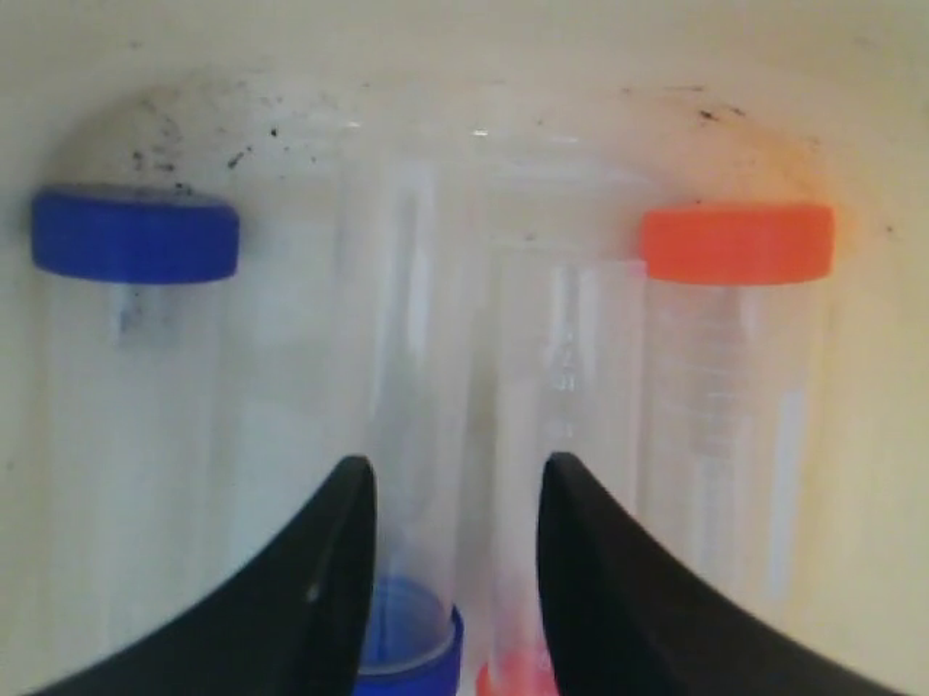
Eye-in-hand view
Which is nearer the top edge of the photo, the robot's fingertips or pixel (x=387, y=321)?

pixel (x=387, y=321)

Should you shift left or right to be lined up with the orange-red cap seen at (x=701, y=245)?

right

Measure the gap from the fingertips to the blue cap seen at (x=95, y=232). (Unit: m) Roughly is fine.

0.08 m

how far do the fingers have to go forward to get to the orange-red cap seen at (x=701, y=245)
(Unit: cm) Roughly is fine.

3 cm

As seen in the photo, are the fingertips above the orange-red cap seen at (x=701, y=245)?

no

